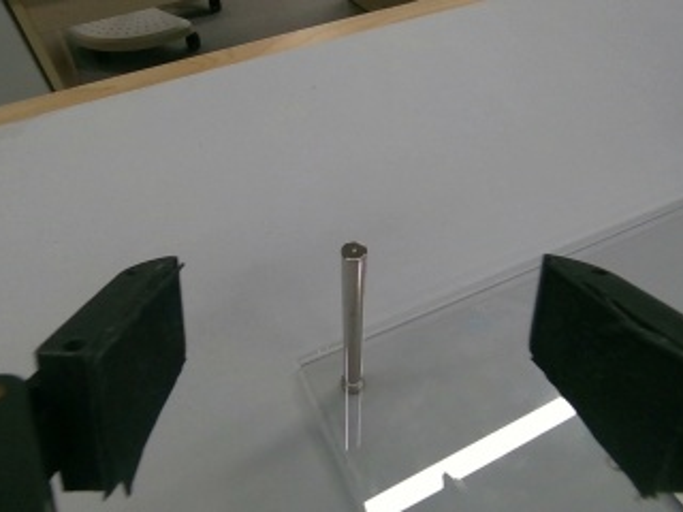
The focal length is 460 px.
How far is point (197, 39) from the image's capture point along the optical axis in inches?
65.15

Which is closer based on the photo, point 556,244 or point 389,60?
point 556,244

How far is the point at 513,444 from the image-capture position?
0.483ft

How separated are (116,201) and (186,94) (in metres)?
0.101

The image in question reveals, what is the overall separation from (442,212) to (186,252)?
4.62 inches

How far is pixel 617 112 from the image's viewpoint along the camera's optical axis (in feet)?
0.870

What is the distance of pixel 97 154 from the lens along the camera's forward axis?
0.252 meters

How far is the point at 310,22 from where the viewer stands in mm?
1766

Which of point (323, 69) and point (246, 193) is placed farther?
point (323, 69)

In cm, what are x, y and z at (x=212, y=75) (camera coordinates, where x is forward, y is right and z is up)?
(30.7, -8.7, 12.2)

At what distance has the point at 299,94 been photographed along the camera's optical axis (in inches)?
11.29

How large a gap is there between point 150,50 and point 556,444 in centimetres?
186.6

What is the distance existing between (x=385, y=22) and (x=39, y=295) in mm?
306

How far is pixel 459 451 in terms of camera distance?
146 mm

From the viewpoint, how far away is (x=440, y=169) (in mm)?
236

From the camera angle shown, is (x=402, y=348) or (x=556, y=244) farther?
(x=556, y=244)

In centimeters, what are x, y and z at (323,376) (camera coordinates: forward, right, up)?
(16.3, -0.7, -4.2)
